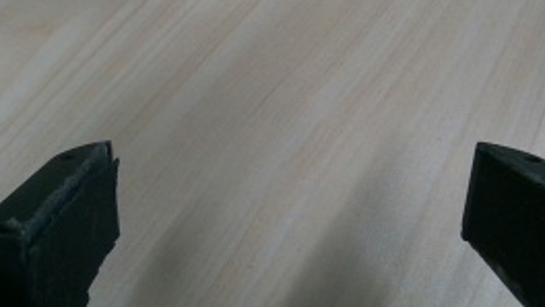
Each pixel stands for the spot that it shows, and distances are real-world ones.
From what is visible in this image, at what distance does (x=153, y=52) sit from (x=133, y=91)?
16mm

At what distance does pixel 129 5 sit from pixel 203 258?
3.64 inches

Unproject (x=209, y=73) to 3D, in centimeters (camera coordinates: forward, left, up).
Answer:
(14.5, 2.1, 2.7)

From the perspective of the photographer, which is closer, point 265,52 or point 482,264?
point 482,264

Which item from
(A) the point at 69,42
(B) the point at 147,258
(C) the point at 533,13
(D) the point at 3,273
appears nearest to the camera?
(D) the point at 3,273

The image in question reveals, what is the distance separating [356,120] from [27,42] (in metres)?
0.111

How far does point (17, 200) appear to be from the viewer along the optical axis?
2.66 inches

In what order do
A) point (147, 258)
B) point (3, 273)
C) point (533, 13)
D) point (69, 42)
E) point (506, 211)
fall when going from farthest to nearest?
point (533, 13) > point (69, 42) > point (147, 258) > point (506, 211) > point (3, 273)

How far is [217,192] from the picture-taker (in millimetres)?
129

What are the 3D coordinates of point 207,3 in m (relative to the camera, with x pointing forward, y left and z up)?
(0.157, 0.023, 0.054)

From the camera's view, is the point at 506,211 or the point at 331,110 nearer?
the point at 506,211

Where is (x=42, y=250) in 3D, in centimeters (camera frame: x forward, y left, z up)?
(6.3, 3.3, -1.4)

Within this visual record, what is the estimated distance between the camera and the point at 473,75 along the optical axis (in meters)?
0.156

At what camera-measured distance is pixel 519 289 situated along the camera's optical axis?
0.085 meters

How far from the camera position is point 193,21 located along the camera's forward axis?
15.3 centimetres

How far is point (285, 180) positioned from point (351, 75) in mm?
45

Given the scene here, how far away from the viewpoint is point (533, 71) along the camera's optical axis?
0.525ft

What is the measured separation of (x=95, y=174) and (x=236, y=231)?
0.175 feet

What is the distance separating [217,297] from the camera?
0.118 metres

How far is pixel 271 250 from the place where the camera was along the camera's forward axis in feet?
0.408

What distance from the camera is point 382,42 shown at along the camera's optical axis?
158mm

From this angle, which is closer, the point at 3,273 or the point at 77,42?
the point at 3,273

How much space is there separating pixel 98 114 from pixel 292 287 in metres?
0.077
